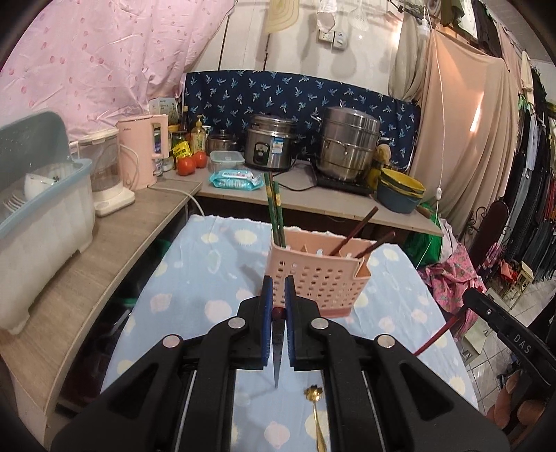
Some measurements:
Measure the surface at 221,341 to the surface at 373,57, straight line. Answer in cm. Answer in a sentence.
Answer: It comes to 156 centimetres.
How much distance separates the camera from the surface at 225,49 (cm)? Answer in a sentence.
Answer: The camera is 97 centimetres from the surface at 225,49.
How far away from the viewer does the surface at 147,297 sit (cm)? Tell me briefly.
Answer: Depth: 33 centimetres.
Which one is deeper in the image, the surface at 221,341 or the surface at 373,57? Answer in a sentence.
Answer: The surface at 373,57 is deeper.
What's the camera depth reading for the surface at 193,192 (cm)? Answer in a sentence.
Answer: It's roughly 66 centimetres from the lens.
I'd like the distance from the camera to the surface at 162,112. Answer in cm. Tell me briefly.
Answer: Somewhere near 90 centimetres.
Please verify whether the lens is less than 120 centimetres from the surface at 396,211. Write 1 for yes and 0 for no.
Answer: 1
